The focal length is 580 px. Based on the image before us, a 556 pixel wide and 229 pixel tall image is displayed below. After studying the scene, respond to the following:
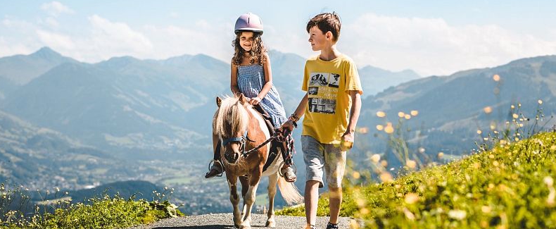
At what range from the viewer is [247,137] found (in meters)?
9.08

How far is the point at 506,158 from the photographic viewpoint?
7110 millimetres

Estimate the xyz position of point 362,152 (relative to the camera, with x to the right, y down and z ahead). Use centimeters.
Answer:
(85, 38, 589)

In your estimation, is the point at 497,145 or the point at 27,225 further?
the point at 27,225

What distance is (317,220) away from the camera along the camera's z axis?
1130 cm

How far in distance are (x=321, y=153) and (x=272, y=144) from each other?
8.42ft

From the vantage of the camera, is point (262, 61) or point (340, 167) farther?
point (262, 61)

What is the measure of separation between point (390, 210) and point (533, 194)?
45.2 inches

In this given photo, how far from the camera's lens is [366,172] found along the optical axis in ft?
17.7

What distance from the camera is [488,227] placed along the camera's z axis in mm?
3767

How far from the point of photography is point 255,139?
30.5 feet

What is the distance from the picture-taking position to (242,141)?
8.83 m

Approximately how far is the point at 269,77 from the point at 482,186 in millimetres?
5352

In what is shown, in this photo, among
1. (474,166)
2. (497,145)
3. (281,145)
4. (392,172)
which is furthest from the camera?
(392,172)

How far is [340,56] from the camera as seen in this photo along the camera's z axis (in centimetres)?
738

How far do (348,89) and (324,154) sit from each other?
2.91ft

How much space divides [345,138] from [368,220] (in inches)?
75.3

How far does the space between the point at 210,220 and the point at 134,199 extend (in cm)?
202

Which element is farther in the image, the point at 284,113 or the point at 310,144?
the point at 284,113

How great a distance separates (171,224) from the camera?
1115 cm

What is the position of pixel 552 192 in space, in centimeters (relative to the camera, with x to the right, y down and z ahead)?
(178, 50, 378)

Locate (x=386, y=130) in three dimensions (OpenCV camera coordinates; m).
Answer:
(1.04, 0.15, 5.56)

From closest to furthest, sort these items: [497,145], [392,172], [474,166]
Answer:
1. [474,166]
2. [497,145]
3. [392,172]
